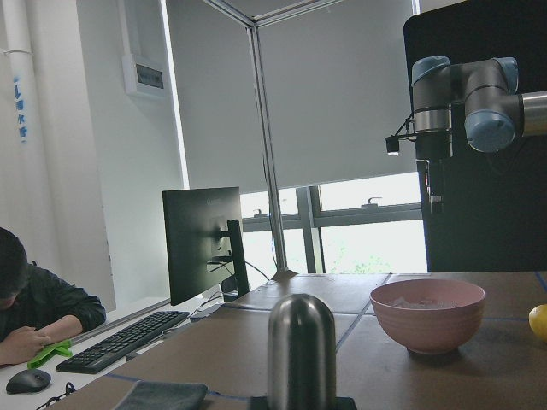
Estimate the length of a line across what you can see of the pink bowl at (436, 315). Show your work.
True size ≈ 16.7 cm
Opposite edges: (376, 316), (481, 316)
Apparent size = 481 − 376 = 105 px
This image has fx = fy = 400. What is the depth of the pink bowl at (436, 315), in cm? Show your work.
Depth = focal length × true size ÷ apparent size = 400 × 16.7 ÷ 105 = 63.6 cm
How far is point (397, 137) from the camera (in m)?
0.85
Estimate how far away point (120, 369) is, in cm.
78.4
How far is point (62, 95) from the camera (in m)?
2.40
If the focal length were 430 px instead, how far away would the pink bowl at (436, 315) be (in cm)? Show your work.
Depth = focal length × true size ÷ apparent size = 430 × 16.7 ÷ 105 = 68.4 cm
